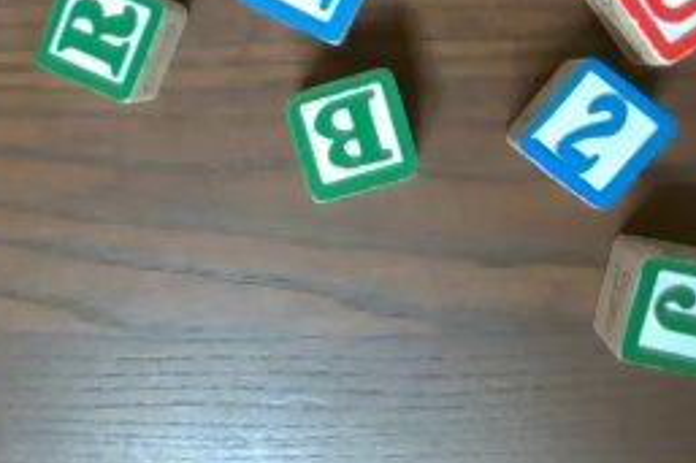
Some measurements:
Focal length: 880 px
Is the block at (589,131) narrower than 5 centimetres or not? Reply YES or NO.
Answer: YES
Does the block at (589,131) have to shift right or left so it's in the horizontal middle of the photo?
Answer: left
